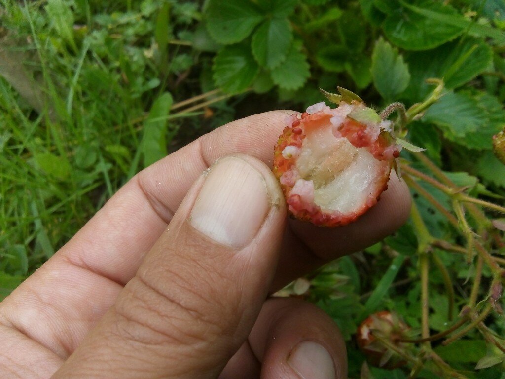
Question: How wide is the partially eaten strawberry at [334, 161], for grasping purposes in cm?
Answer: 2.2

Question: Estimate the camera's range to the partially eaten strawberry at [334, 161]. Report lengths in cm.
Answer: 11.8

